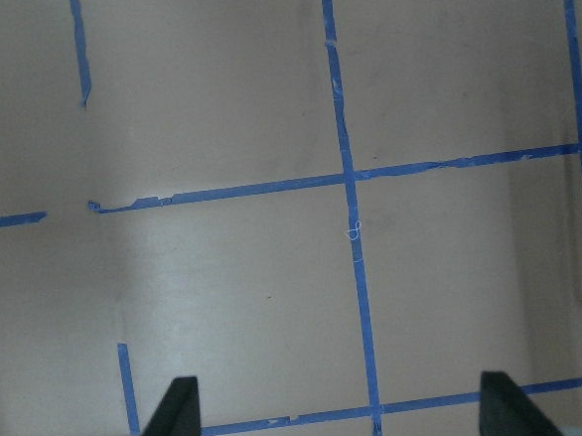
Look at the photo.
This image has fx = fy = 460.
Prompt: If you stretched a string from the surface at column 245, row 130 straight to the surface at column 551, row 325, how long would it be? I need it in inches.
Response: 14.5 in

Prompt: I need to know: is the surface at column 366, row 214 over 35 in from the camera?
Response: no

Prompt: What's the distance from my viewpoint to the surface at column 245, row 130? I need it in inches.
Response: 17.9 in

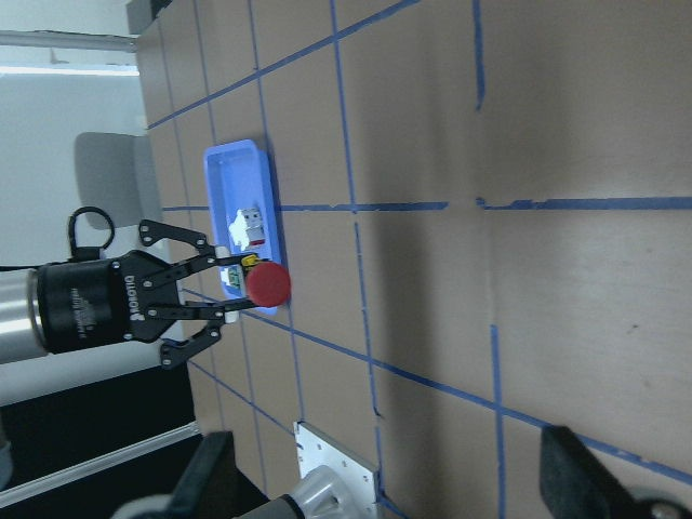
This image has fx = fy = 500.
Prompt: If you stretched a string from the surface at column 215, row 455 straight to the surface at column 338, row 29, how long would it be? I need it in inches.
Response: 26.3 in

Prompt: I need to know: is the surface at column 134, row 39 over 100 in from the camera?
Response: no

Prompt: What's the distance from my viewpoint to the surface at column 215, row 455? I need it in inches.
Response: 5.1 in

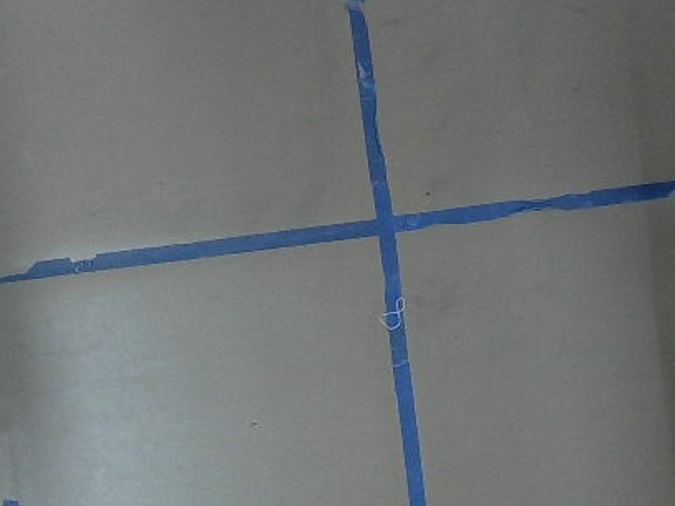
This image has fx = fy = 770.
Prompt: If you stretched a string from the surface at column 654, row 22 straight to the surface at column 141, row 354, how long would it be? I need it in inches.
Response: 14.5 in

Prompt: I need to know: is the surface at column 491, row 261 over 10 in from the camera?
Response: yes

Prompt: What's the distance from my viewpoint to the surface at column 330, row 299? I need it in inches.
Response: 18.3 in

